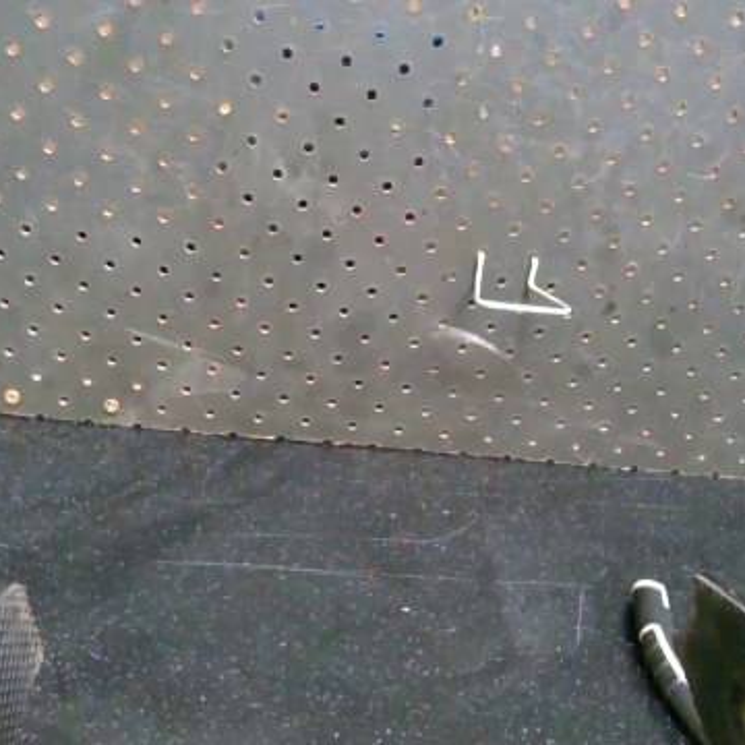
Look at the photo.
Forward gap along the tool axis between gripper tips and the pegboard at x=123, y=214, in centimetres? Close to 24.2 centimetres.
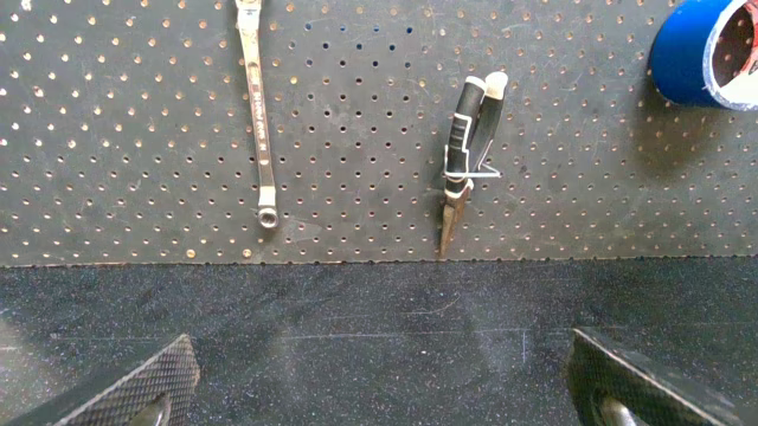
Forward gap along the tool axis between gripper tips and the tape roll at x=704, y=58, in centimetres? Close to 24.3 centimetres.
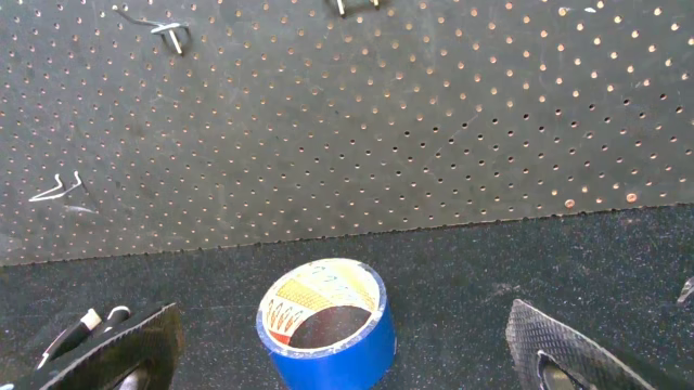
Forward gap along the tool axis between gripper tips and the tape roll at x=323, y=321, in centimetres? Close to 13.3 centimetres.
